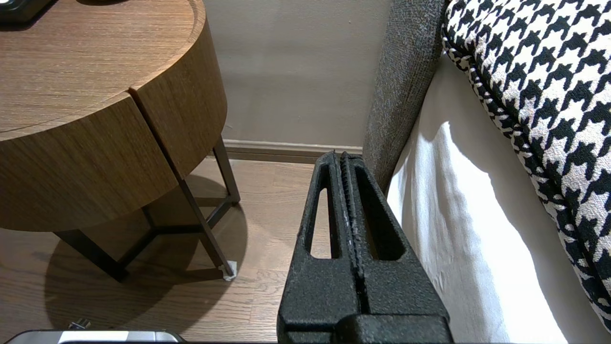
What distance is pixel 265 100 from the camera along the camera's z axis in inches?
28.64

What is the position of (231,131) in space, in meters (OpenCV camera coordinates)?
(-0.205, -0.113, 0.833)

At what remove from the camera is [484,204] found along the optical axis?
21.1 centimetres

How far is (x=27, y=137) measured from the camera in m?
0.255

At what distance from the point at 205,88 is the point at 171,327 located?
0.630m

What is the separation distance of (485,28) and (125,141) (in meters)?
0.333

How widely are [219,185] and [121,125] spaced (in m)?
0.652

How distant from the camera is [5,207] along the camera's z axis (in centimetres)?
29.9

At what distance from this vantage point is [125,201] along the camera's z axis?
34.8 centimetres

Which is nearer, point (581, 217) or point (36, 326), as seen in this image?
point (581, 217)

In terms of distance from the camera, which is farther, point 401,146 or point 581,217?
point 401,146

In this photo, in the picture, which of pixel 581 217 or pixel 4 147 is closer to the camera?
pixel 581 217

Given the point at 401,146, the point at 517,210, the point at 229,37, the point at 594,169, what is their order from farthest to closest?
the point at 229,37, the point at 401,146, the point at 517,210, the point at 594,169

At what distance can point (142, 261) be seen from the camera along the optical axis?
0.850 metres

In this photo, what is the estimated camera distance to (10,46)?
0.352 metres

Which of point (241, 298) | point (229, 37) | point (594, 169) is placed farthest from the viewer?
point (241, 298)

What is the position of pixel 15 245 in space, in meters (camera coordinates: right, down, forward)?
(-0.857, 0.212, 0.891)

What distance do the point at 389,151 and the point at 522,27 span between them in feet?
0.844

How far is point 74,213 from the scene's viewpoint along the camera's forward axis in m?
0.325

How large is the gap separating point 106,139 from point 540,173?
348 millimetres

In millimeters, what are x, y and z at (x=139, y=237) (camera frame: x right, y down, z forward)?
(-492, 188, 894)

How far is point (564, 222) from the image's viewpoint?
153 mm

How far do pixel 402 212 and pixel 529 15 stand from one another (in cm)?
25.5
